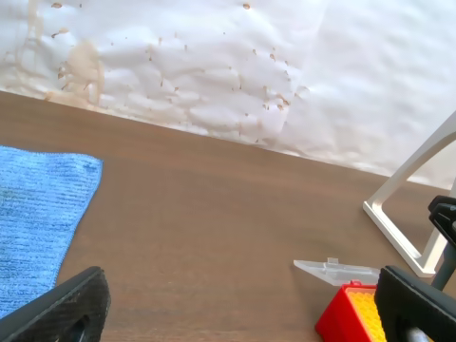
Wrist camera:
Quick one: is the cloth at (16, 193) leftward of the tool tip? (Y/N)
Y
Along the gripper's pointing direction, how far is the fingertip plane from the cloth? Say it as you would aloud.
Twenty centimetres
